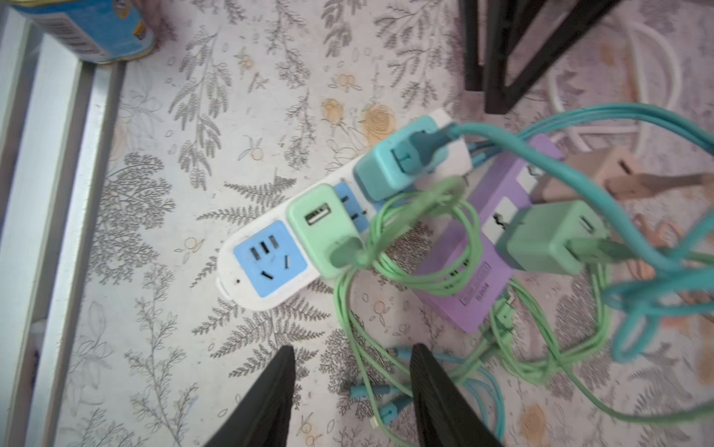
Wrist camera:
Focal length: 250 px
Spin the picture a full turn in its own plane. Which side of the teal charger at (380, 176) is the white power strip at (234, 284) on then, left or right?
Left

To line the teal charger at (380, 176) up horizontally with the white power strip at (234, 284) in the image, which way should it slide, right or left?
Left

